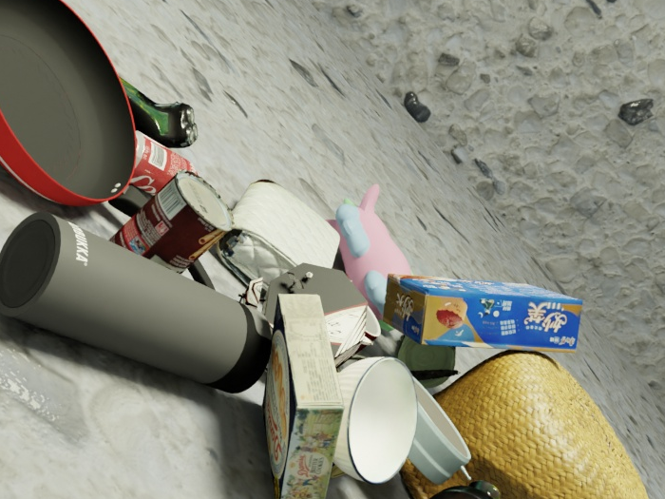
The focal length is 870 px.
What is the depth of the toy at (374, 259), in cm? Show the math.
Opposite edges: (339, 206), (382, 318)
Actual span ≈ 17.7 cm
Span in the image = √((382 - 339)² + (318 - 206)²) = 120 px
Distance from the camera = focal length · actual span / span in the image = 870 · 17.7 / 120 = 128.3 cm
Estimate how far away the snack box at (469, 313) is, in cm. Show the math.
Opposite edges: (385, 308), (580, 320)
Actual span ≈ 24.8 cm
Span in the image = √((580 - 385)² + (320 - 308)²) = 195 px
Distance from the camera = focal length · actual span / span in the image = 870 · 24.8 / 195 = 110.6 cm
